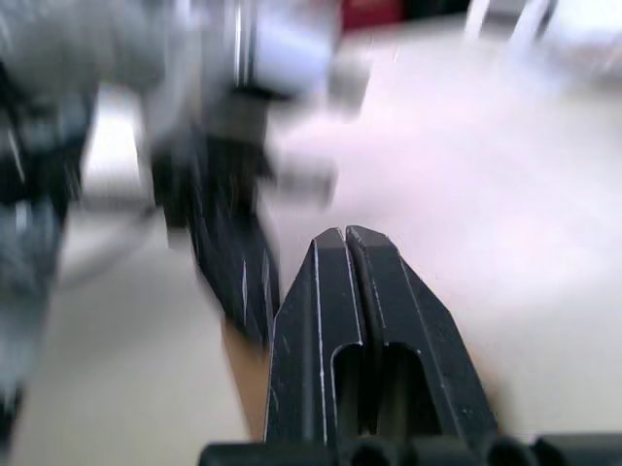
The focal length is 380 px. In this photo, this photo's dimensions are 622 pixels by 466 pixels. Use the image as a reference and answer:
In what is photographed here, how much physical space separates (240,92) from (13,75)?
15.5 cm

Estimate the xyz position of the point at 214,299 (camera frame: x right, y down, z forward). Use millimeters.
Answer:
(-37, 25, 141)

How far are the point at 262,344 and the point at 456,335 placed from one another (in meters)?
0.075

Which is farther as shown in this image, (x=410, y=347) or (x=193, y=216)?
(x=193, y=216)

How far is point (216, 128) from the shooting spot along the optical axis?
6.19 inches

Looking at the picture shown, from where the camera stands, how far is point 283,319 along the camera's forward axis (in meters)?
0.069

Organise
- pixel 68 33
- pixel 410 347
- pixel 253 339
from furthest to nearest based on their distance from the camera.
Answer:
pixel 68 33 → pixel 253 339 → pixel 410 347

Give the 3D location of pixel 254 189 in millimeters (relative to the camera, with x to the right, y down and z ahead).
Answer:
(-26, -19, 172)

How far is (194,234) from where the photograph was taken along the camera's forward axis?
0.156m

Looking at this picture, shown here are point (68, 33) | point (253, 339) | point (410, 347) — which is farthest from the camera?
point (68, 33)

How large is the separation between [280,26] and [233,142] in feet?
0.164

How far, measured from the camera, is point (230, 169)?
0.538 feet

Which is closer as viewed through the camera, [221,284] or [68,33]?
[221,284]

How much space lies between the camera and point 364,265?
7.3 cm

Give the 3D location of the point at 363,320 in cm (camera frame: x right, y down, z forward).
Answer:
(0.9, 1.5, 6.5)

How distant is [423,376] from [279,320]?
0.088 feet

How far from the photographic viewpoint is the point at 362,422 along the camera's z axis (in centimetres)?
6.4

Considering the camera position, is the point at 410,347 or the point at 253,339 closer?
the point at 410,347

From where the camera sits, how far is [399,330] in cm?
6.2

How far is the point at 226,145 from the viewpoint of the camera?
16.1cm

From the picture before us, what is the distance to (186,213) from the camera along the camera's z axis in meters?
0.165

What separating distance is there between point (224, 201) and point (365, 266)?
0.104m

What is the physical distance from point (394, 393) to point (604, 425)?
168mm
